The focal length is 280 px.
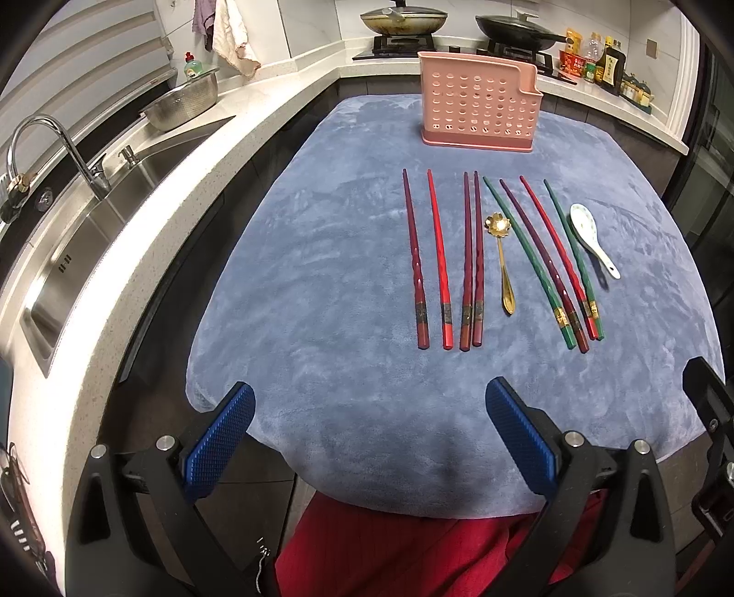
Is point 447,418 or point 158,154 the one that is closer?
point 447,418

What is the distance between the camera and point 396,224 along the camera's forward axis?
295 millimetres

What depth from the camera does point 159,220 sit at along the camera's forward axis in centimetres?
26.1

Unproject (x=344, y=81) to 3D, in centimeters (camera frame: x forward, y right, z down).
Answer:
(67.5, -7.1, -65.9)

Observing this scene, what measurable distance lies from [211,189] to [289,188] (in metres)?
0.111

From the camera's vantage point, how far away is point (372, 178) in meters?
0.347

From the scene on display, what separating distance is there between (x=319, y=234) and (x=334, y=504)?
0.279 metres

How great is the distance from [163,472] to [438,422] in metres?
0.181

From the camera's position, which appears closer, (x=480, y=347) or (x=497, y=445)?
(x=497, y=445)

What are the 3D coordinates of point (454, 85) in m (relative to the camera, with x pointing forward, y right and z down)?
(0.291, 0.118, -0.290)

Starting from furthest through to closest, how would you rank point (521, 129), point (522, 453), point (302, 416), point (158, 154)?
point (158, 154)
point (521, 129)
point (302, 416)
point (522, 453)

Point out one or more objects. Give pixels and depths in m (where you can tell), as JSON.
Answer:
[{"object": "blue-grey cloth", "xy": [321, 285], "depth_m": 0.265}, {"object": "tap", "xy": [74, 154]}, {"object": "gold spoon", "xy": [503, 262], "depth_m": 0.254}, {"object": "pink perforated utensil holder", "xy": [480, 113], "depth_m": 0.320}, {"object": "white ceramic spoon", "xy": [592, 239], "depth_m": 0.244}, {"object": "metal colander", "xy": [181, 104], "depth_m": 0.502}]

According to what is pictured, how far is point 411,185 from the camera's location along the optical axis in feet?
1.081

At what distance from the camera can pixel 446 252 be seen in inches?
10.56

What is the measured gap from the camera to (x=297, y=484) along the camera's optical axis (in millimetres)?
718

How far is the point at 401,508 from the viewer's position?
0.174m

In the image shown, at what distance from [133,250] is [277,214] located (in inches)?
7.46

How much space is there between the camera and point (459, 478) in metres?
0.168
